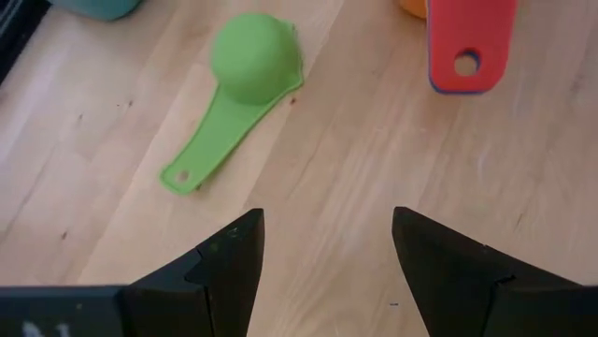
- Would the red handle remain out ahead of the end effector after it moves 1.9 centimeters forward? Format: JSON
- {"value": true}
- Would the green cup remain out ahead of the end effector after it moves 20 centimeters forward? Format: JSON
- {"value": false}
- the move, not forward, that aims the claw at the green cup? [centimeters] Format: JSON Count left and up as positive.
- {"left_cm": 4.5, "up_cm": 4.4}
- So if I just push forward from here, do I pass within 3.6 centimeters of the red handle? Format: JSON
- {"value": false}
